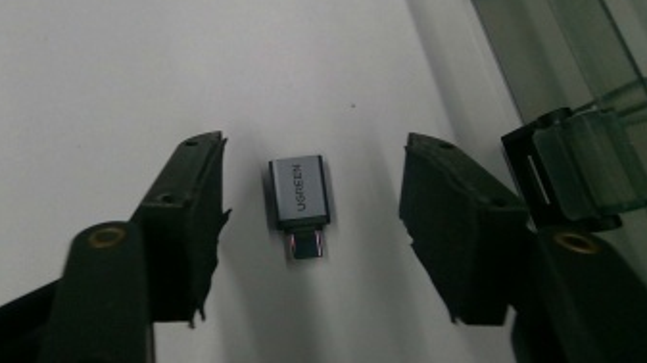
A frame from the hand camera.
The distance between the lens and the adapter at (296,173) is 110 mm.
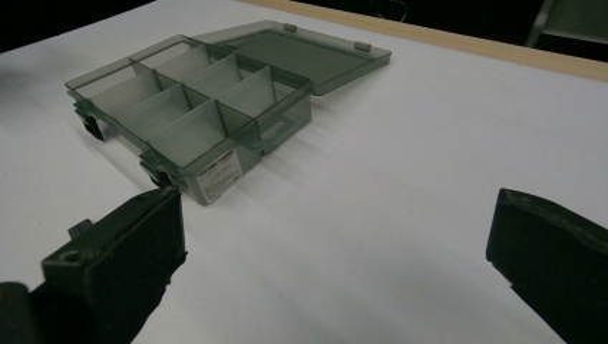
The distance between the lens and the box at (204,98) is 261 mm.
